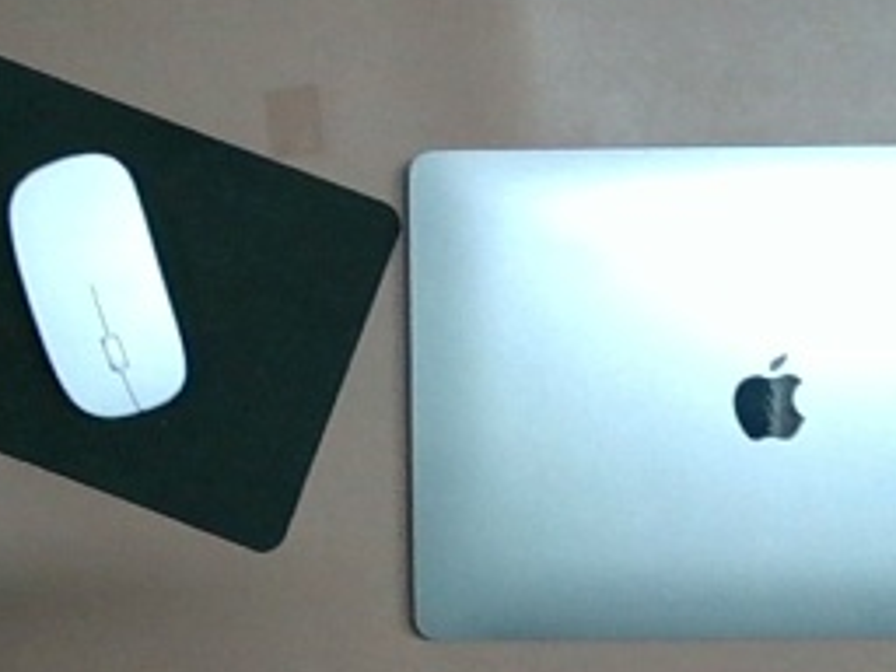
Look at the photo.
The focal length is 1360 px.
Looking at the silver laptop and the white mouse, which would be longer if you measured them in real life?
Answer: the silver laptop
The silver laptop is the destination. Which way should the white mouse be pushed: left or right?
Answer: right
From the silver laptop, is the white mouse down or up in the frame?
Answer: up
